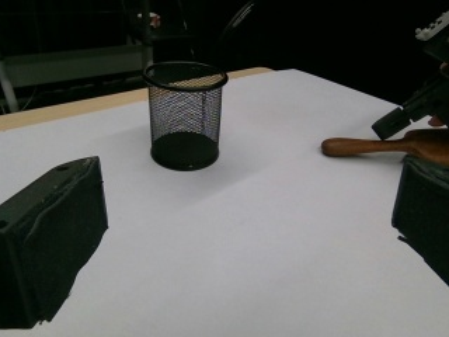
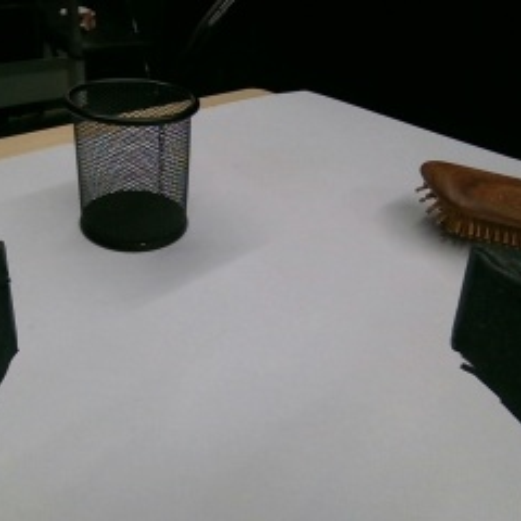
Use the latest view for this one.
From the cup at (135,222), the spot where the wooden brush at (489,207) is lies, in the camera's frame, 0.262 metres right, 0.014 metres up and 0.026 metres forward.
